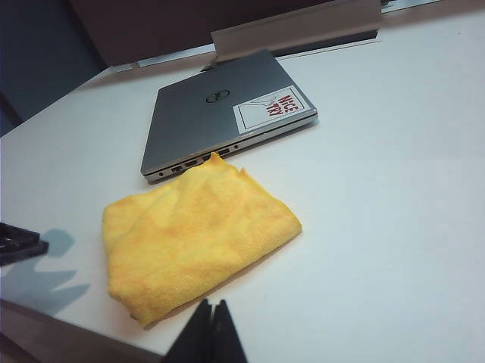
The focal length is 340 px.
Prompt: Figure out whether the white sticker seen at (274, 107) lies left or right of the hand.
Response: right

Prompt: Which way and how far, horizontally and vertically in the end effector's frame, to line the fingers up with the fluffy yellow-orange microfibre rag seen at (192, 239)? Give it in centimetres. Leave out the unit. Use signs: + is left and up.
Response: (+4.1, -11.8)

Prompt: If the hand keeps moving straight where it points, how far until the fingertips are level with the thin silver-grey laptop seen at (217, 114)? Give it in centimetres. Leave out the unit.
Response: 40.8

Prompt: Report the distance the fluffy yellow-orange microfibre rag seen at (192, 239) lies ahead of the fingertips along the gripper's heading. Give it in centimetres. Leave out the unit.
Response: 16.5

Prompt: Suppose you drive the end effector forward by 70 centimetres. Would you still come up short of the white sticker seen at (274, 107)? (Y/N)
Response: N

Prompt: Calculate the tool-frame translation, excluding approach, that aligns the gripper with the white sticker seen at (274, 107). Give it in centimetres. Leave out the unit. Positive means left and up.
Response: (-3.8, -7.3)

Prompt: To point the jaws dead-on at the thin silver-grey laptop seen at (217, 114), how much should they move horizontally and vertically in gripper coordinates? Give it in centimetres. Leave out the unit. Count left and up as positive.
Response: (+4.2, -9.6)

